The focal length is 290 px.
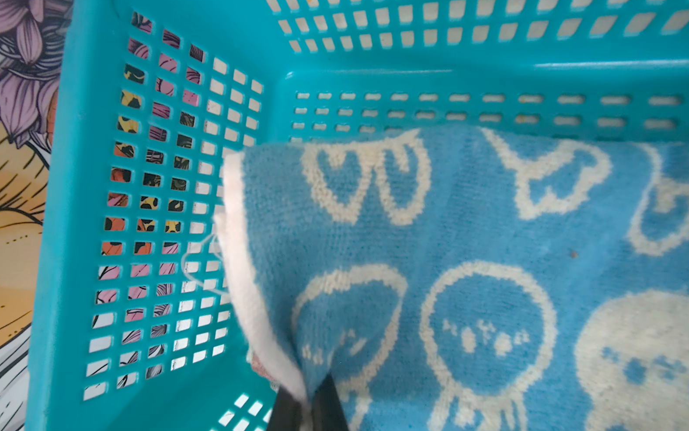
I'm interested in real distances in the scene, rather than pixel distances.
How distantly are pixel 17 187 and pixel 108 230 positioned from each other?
0.334ft

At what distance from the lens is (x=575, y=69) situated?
14.6 cm

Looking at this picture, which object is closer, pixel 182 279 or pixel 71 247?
pixel 71 247

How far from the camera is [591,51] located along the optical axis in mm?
139

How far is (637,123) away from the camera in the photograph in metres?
0.142

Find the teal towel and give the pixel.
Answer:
(488, 239)

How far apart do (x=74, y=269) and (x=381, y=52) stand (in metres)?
0.174

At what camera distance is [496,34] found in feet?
0.461

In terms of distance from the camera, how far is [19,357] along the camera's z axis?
0.165m

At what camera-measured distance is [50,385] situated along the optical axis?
0.352ft

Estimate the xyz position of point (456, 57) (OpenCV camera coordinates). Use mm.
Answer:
(54, -73, 155)

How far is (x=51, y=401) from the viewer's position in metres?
0.108

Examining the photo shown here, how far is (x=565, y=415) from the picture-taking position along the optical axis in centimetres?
11.3

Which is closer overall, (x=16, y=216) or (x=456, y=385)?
(x=456, y=385)

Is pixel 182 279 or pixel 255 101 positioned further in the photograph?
pixel 255 101

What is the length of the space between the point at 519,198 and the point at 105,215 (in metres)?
0.165

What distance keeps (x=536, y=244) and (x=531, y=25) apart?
86 mm

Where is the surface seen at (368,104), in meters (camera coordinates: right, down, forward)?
(0.013, -0.060, 0.175)
